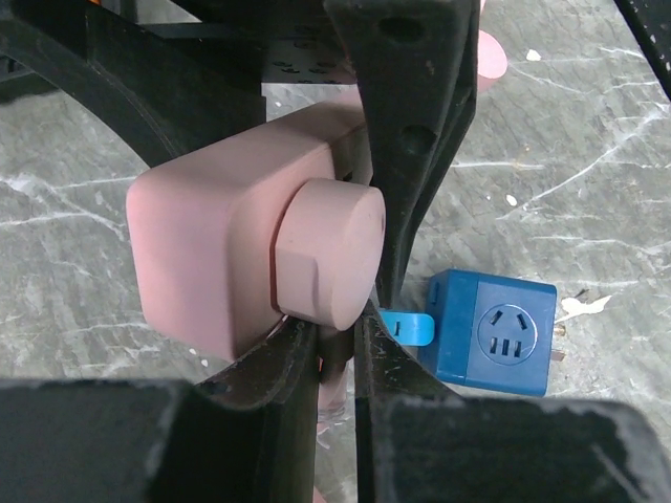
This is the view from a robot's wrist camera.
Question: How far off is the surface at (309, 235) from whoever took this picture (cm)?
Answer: 9.9 centimetres

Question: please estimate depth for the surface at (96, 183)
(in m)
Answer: 0.314 metres

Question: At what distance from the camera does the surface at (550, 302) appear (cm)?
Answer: 22.9 centimetres

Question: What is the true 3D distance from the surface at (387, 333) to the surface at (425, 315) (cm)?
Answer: 12.5 centimetres

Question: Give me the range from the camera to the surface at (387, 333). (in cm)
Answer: 10.9 centimetres

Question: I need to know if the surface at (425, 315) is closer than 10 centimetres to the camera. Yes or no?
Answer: no

